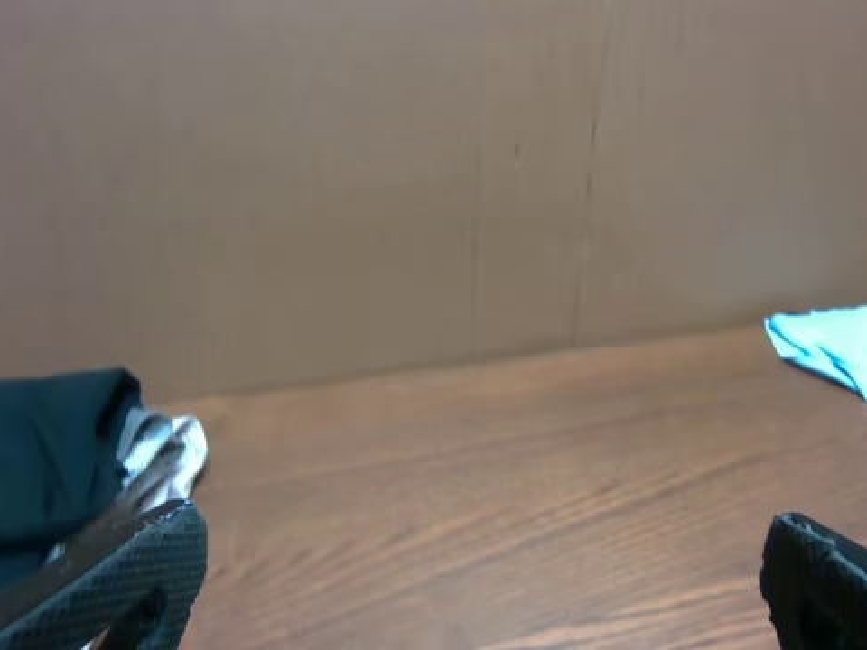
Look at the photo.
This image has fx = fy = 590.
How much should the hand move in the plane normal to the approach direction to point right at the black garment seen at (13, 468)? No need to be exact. left 28 centimetres, down 15 centimetres
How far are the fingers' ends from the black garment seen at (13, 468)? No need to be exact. 37 centimetres
